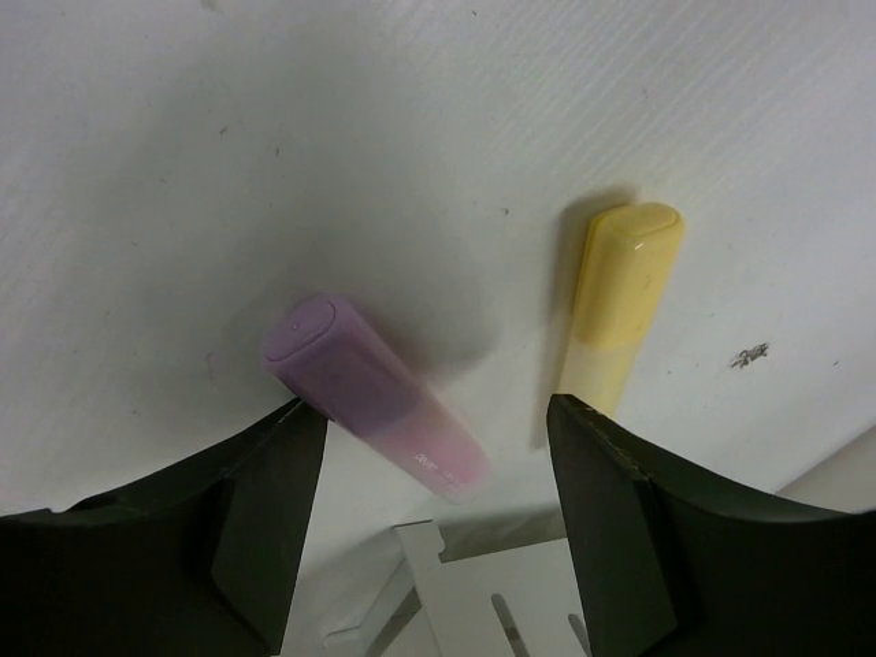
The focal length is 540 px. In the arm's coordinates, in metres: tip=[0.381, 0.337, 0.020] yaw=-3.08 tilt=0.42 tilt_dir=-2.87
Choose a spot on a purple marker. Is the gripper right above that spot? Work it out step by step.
Purple marker: at (377, 398)
Spot straight below the gripper: (433, 401)
Error right in the image ≈ -0.016 m
Error up in the image ≈ 0.014 m
Image right, in the arm's axes = (cos(yaw), sin(yaw)) = (cos(-3.08), sin(-3.08)) = (-0.998, -0.062)
Image up, in the arm's axes = (-sin(yaw), cos(yaw)) = (0.062, -0.998)
Move = error right · image right + error up · image up = -0.016 · (-0.998, -0.062) + 0.014 · (0.062, -0.998) = (0.017, -0.013) m
Target = tip + move = (0.381, 0.337) + (0.017, -0.013) = (0.398, 0.324) m
Distance to move = √(0.017² + (-0.013)²) = 0.021 m
Lined up (within 0.02 m)? 0.021 ≥ 0.02, so no
